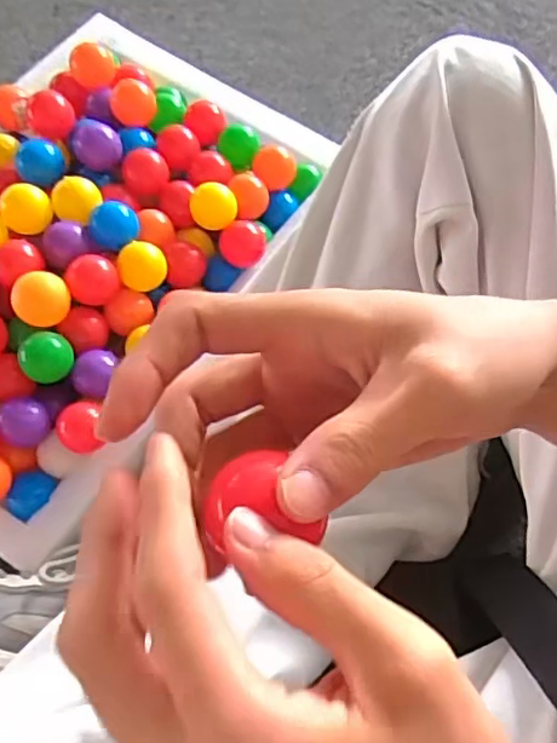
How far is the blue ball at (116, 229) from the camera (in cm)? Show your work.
Edge pixels: (87, 226), (139, 226)
True size ≈ 4.1 cm
Size in the image = 139 − 87 = 52 px
Focal length ≈ 690 px
Depth = focal length × true size / size in the image = 690 × 4.1 / 52 = 54.4 cm
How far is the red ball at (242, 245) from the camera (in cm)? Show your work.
Edge pixels: (242, 220), (242, 269)
True size ≈ 4.1 cm
Size in the image = 269 − 220 = 49 px
Depth = focal length × true size / size in the image = 690 × 4.1 / 49 = 57.7 cm
